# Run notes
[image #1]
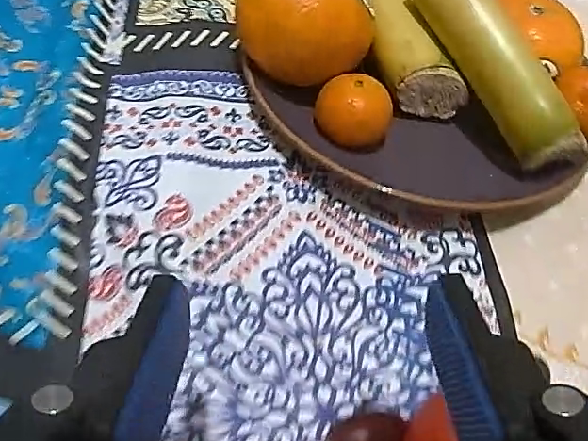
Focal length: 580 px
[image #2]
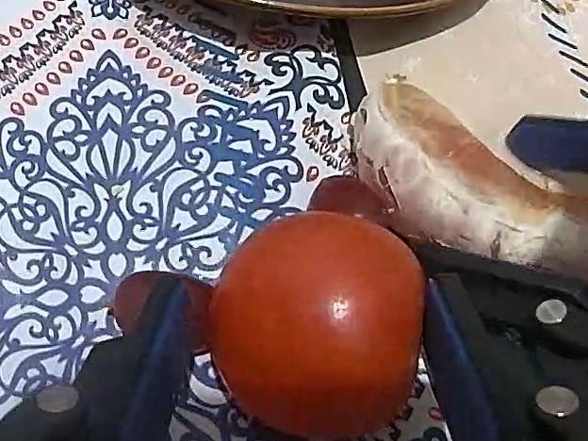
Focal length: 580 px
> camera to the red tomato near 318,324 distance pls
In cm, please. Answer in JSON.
{"result_cm": 10.3}
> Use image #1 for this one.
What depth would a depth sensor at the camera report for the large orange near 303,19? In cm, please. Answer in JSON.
{"result_cm": 24.8}
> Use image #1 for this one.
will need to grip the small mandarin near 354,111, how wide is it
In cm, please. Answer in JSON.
{"result_cm": 3.5}
